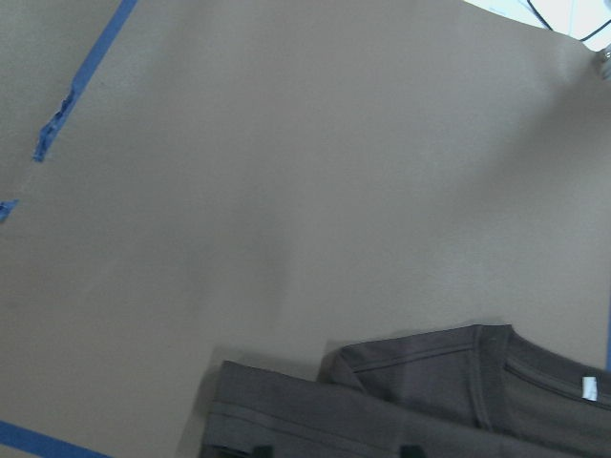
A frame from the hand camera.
<question>Camera-to-point 410,433 range?
(A) 21.8 in
(B) 4.7 in
(C) 10.1 in</question>
<answer>(C) 10.1 in</answer>
<question>Depth order question: does point 318,151 come after point 510,71 going away from the camera?
(A) No
(B) Yes</question>
<answer>(A) No</answer>
<question>how far away is point 52,236 from the camera in this shot
(A) 19.3 in
(B) 10.3 in
(C) 36.2 in
(D) 68.0 in</question>
<answer>(B) 10.3 in</answer>
<question>depth of point 485,159 relative to point 389,295, how much more
(A) 0.5 in
(B) 0.8 in
(C) 1.2 in
(D) 1.7 in</question>
<answer>(D) 1.7 in</answer>
<question>Estimate the distance from the camera to point 391,78.
(A) 13.3 in
(B) 2.6 in
(C) 7.7 in
(D) 4.5 in</question>
<answer>(A) 13.3 in</answer>
<question>How far apart, point to point, are point 389,295 and point 391,78?
(A) 1.7 in
(B) 6.5 in
(C) 3.4 in
(D) 0.9 in</question>
<answer>(B) 6.5 in</answer>
